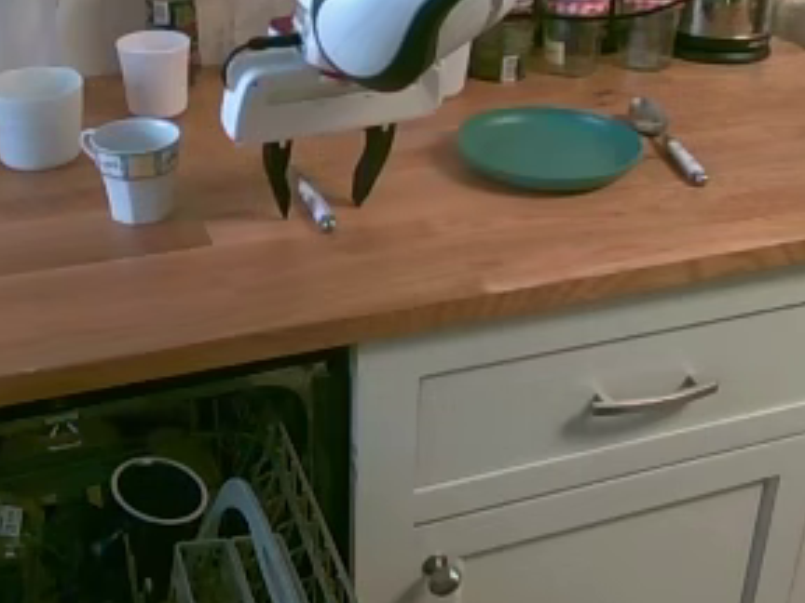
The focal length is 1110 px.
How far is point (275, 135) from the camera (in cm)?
95.1
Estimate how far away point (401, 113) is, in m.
0.989
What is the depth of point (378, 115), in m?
0.981
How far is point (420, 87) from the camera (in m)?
0.980
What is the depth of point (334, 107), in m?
0.956
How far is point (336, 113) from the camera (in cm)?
96.1
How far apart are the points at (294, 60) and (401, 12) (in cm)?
20.2
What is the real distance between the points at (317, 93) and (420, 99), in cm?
10.2
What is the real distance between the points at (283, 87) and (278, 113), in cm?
2.4
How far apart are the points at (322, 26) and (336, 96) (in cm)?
18.4
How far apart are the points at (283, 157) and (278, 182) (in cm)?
2.8
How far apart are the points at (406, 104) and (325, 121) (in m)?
0.077
